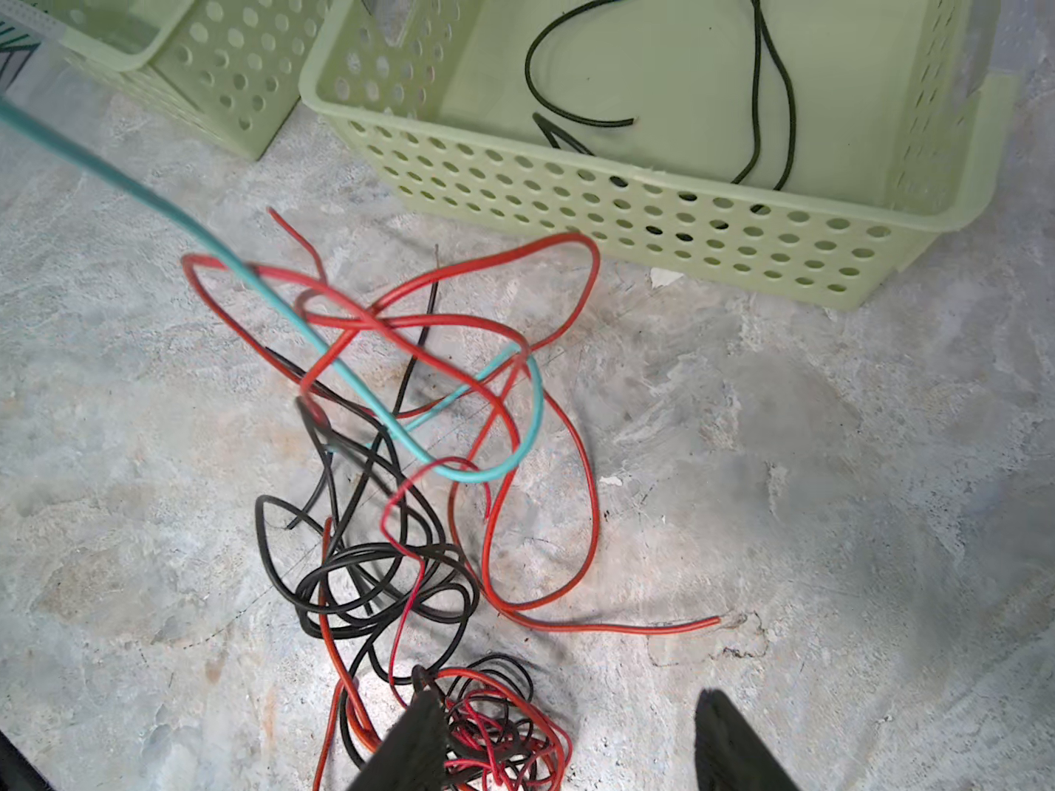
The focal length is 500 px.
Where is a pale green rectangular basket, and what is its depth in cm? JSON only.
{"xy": [906, 94], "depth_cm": 27.8}
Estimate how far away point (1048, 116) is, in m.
0.266
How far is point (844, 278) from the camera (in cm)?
23.3
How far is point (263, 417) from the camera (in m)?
0.299
